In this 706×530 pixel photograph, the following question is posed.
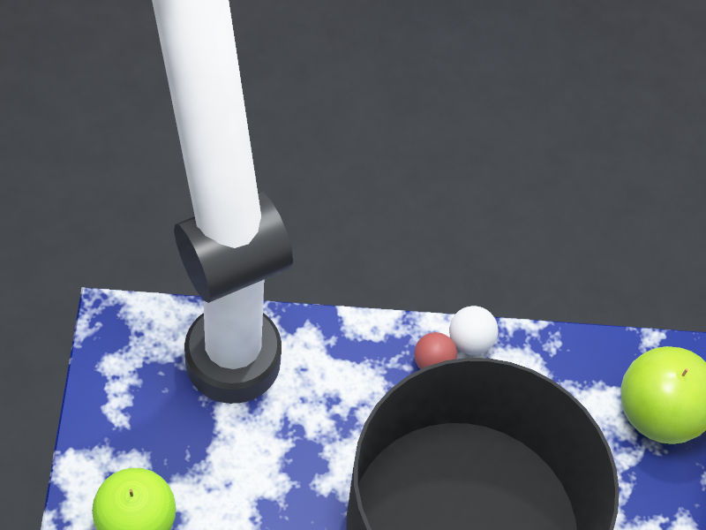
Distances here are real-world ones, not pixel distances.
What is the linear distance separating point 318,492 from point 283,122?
1.172 metres

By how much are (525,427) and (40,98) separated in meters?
1.317

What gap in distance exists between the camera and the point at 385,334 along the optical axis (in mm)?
1159

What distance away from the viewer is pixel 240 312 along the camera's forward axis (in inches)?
39.76

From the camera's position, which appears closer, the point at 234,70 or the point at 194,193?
the point at 234,70

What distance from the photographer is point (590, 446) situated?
3.341 ft

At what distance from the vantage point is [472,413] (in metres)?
1.100

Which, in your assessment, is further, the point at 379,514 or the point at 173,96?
the point at 379,514

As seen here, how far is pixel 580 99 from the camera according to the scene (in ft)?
7.356

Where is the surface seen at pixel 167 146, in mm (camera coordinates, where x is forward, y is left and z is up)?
(2122, 303, 193)

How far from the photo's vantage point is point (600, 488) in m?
1.012

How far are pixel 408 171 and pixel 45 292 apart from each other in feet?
2.006

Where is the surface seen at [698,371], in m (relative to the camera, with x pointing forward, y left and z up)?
(1.080, -0.286, -0.088)

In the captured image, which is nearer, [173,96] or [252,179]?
[173,96]

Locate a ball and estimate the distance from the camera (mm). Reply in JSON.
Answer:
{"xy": [434, 350], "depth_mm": 1114}

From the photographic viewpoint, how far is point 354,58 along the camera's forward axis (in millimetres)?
2249

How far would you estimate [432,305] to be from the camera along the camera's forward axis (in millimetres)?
2007

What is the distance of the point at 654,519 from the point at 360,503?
0.283 m
